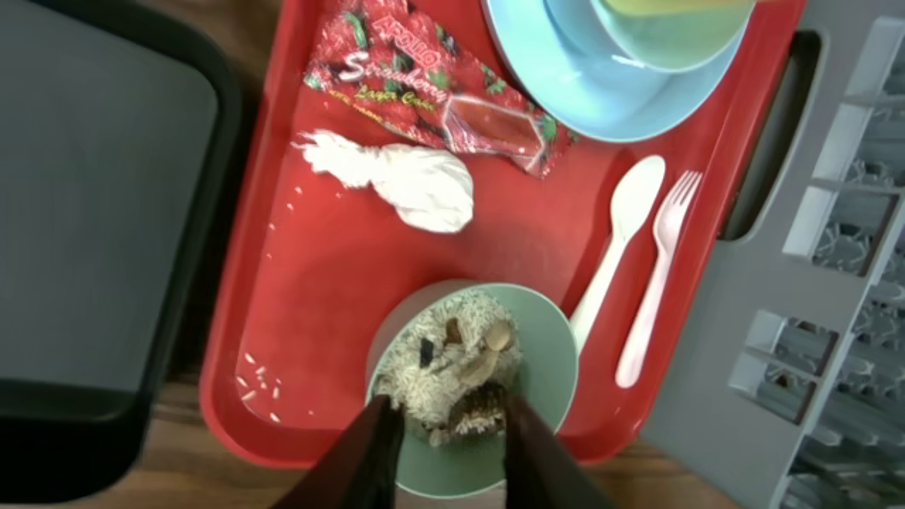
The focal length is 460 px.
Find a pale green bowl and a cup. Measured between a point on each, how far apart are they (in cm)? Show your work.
Pale green bowl: pixel (450, 471), depth ≈ 25.5 cm
Cup: pixel (670, 43), depth ≈ 23.8 cm
Difference in the image plane ≈ 25.8 cm
Depth difference = 25.5 - 23.8 = 1.7 cm
Distance = √(difference in the image plane² + depth difference²) = √(25.8² + 1.7²) = 25.9 cm
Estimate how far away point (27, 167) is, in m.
0.176
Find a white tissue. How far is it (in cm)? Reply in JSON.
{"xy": [419, 177], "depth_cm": 21.2}
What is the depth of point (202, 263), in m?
0.210
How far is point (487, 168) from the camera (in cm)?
25.3
